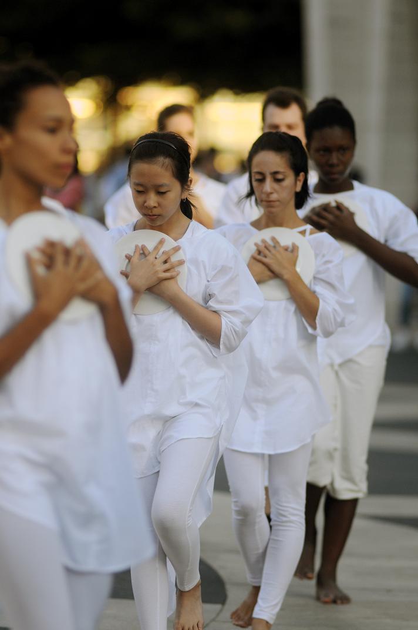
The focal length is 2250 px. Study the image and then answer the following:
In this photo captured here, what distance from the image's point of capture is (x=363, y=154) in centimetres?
3130

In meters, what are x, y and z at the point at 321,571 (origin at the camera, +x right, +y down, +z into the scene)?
(0.51, 1.16, 10.12)

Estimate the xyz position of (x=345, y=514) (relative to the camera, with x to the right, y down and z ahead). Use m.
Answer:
(0.63, 0.92, 10.40)

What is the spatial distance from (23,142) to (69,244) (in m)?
0.27

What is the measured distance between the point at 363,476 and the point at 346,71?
20.8 metres

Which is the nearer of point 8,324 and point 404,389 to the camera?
point 8,324

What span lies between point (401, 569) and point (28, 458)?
608 centimetres

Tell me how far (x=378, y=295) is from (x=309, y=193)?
1054 mm

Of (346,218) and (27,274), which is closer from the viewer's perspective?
(27,274)

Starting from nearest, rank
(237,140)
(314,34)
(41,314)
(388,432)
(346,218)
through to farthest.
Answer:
(41,314)
(346,218)
(388,432)
(314,34)
(237,140)

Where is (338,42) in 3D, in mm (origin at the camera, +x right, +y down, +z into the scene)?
(1779, -3739, 30859)

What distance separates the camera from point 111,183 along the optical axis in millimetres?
28594

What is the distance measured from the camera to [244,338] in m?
8.88

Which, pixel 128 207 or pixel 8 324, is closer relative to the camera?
pixel 8 324

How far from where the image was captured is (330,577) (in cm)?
1012

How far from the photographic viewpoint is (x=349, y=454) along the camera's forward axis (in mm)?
10359

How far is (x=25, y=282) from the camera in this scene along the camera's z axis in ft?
17.3

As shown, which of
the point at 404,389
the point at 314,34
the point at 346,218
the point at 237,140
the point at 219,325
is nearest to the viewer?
the point at 219,325

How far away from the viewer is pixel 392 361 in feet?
84.4

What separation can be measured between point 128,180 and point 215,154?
98.6ft

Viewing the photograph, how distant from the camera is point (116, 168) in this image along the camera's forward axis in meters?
29.5

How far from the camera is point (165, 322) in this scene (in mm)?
7801

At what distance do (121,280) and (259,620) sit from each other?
3.19 meters
